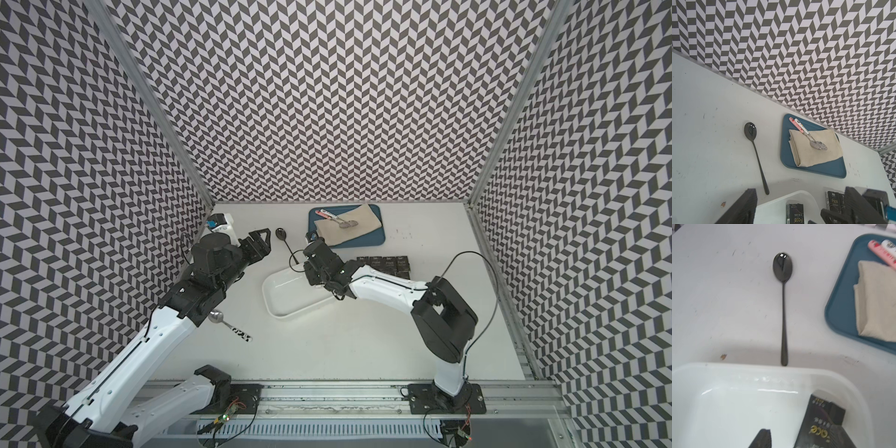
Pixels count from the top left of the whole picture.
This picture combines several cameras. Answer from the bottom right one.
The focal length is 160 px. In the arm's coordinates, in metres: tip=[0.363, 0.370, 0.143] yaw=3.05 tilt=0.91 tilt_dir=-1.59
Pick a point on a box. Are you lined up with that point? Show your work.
Box: pixel (700, 415)
Where the gripper would land if lowered vertically: (798, 426)
Error right in the image ≈ -0.141 m
Error up in the image ≈ 0.012 m
Image right, in the arm's axes = (cos(yaw), sin(yaw)) = (cos(3.05), sin(3.05)) = (-0.996, 0.091)
Image up, in the arm's axes = (-sin(yaw), cos(yaw)) = (-0.091, -0.996)
Move = error right * image right + error up * image up = -0.141 * (-0.996, 0.091) + 0.012 * (-0.091, -0.996) = (0.139, -0.025) m
New position = tip + move = (0.363, 0.370) + (0.139, -0.025) = (0.502, 0.345) m
Distance to move = sqrt(0.139^2 + (-0.025)^2) = 0.141 m
Lined up (within 0.02 m)? 0.141 >= 0.02, so no
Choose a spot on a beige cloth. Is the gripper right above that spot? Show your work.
Beige cloth: pixel (895, 313)
Where the gripper would land if lowered vertically: (798, 426)
Error right in the image ≈ 0.144 m
Error up in the image ≈ 0.140 m
Image right, in the arm's axes = (cos(yaw), sin(yaw)) = (cos(3.05), sin(3.05)) = (-0.996, 0.091)
Image up, in the arm's axes = (-sin(yaw), cos(yaw)) = (-0.091, -0.996)
Move = error right * image right + error up * image up = 0.144 * (-0.996, 0.091) + 0.140 * (-0.091, -0.996) = (-0.156, -0.126) m
New position = tip + move = (0.363, 0.370) + (-0.156, -0.126) = (0.207, 0.244) m
Distance to move = sqrt((-0.156)^2 + (-0.126)^2) = 0.201 m
Lined up (within 0.02 m)? 0.201 >= 0.02, so no
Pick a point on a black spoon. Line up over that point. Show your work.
Black spoon: pixel (783, 306)
Where the gripper would land if lowered vertically: (798, 426)
Error right in the image ≈ -0.023 m
Error up in the image ≈ 0.179 m
Image right, in the arm's axes = (cos(yaw), sin(yaw)) = (cos(3.05), sin(3.05)) = (-0.996, 0.091)
Image up, in the arm's axes = (-sin(yaw), cos(yaw)) = (-0.091, -0.996)
Move = error right * image right + error up * image up = -0.023 * (-0.996, 0.091) + 0.179 * (-0.091, -0.996) = (0.007, -0.180) m
New position = tip + move = (0.363, 0.370) + (0.007, -0.180) = (0.370, 0.190) m
Distance to move = sqrt(0.007^2 + (-0.180)^2) = 0.180 m
Lined up before the move (within 0.02 m)? 0.180 >= 0.02, so no
